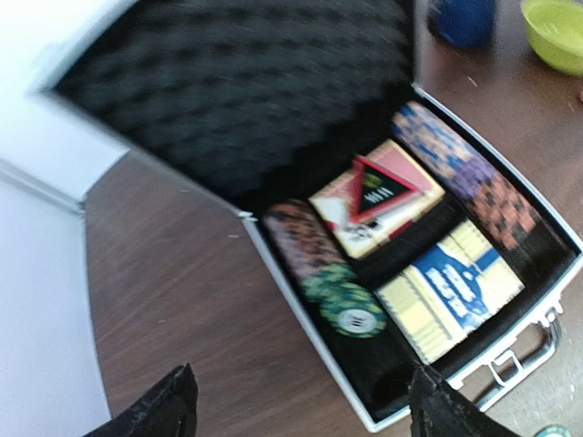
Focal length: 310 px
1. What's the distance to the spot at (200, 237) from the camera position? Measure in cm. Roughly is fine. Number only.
33
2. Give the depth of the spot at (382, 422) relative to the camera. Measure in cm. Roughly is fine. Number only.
17
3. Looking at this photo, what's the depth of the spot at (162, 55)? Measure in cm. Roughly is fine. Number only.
12
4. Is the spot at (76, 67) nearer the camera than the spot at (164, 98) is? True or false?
True.
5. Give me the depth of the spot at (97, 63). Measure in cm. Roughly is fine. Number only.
10
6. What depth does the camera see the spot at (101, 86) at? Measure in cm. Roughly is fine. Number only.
11
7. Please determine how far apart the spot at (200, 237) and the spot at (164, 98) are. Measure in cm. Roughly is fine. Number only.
21
